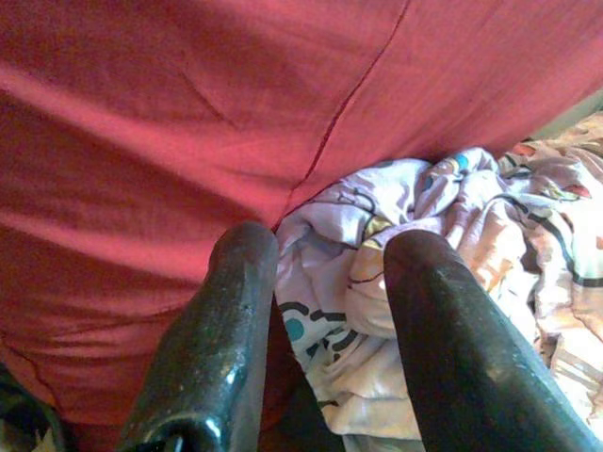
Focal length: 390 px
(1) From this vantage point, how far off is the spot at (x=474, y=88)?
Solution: Approximately 0.393 metres.
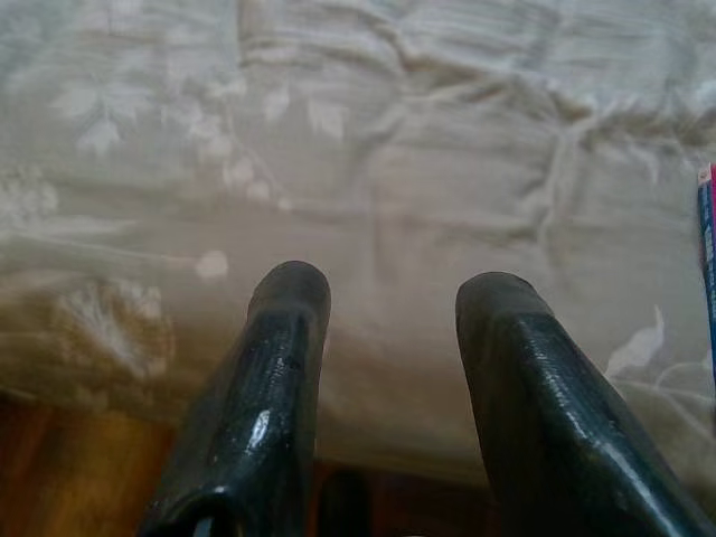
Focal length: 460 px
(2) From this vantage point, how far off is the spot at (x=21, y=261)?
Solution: Approximately 0.299 metres.
